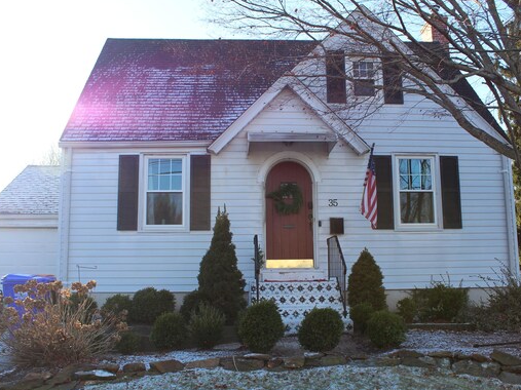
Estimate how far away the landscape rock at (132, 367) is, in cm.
575.0
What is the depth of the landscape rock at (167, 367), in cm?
574.6
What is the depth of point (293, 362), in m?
5.855
